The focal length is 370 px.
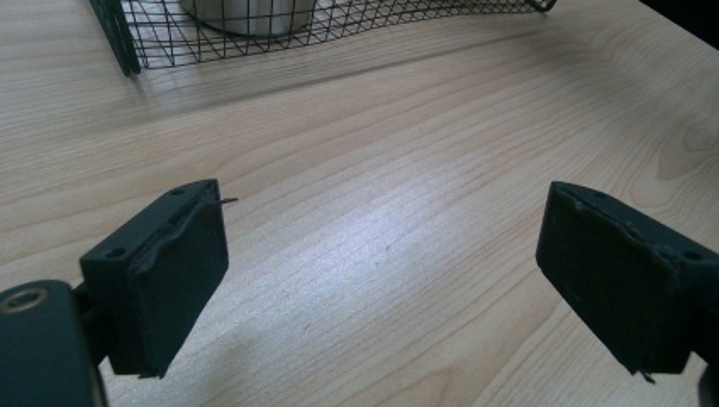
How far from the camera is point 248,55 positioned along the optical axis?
0.217 meters

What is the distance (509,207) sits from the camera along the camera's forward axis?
0.195m

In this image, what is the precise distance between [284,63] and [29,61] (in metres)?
0.124

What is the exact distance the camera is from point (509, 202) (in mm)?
198

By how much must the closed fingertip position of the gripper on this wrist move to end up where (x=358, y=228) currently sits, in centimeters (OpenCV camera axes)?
(-1.0, 0.5, 5.4)

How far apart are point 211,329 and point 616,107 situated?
321 millimetres

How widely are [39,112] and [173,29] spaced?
86mm

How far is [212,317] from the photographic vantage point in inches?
5.16

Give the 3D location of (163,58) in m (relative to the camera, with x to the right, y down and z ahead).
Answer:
(-0.106, -0.079, 0.199)

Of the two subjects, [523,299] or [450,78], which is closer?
[523,299]

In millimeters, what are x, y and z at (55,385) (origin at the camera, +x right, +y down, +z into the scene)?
(-38, 23, 46)

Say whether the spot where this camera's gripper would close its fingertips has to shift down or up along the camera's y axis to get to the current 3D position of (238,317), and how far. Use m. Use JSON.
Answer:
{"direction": "down", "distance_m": 0.035}

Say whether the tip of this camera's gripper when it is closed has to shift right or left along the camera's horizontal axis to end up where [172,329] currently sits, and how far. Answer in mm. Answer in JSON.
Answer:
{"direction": "left", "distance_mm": 48}

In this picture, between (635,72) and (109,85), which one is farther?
(635,72)

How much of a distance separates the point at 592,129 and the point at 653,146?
0.164 ft

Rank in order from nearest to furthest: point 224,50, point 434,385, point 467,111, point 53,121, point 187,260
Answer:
point 187,260, point 434,385, point 53,121, point 224,50, point 467,111

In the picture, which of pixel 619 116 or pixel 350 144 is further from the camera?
pixel 619 116

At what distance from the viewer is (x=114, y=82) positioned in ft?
0.597

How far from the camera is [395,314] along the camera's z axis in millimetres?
147

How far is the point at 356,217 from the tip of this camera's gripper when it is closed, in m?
0.058

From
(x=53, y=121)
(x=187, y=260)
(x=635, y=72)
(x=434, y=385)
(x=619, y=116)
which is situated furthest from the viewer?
(x=635, y=72)

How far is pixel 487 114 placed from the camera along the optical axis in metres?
0.238

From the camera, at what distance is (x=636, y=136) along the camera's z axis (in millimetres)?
266

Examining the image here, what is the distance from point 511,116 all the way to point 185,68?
0.661 feet

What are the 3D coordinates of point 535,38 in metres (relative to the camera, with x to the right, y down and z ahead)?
(0.156, -0.145, 0.320)

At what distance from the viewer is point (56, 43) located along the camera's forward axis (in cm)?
18.8

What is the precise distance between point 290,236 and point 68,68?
142 mm
